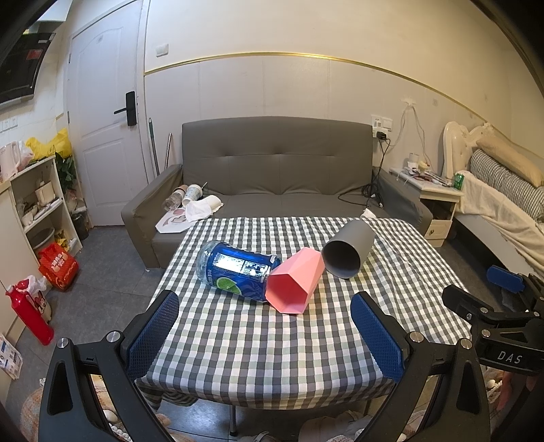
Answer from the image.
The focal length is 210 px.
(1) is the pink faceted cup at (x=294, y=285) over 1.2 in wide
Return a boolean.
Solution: true
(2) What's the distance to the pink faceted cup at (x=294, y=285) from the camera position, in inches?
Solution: Close to 10.0 in.
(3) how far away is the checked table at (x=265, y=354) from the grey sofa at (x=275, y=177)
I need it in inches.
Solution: About 42.0 in apart.
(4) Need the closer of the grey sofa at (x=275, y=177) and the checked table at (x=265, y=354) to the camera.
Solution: It's the checked table.
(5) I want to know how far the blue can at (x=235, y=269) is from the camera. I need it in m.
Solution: It's 0.271 m away.
